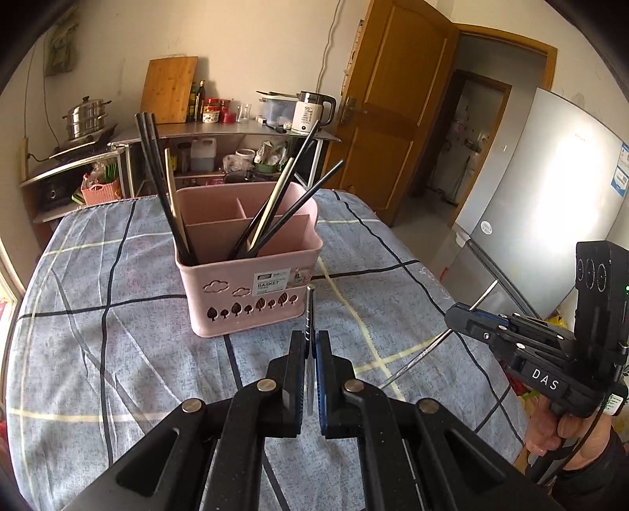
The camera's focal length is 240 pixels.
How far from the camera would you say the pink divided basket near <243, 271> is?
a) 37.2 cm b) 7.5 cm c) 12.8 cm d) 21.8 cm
d
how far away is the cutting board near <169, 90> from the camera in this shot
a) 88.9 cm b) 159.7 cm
a
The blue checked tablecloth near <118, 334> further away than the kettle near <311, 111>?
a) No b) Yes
a
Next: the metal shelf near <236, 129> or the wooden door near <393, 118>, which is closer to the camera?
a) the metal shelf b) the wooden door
a
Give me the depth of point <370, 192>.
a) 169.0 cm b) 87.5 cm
a
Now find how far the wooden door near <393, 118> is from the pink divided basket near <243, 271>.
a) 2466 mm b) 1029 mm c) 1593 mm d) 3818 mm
c
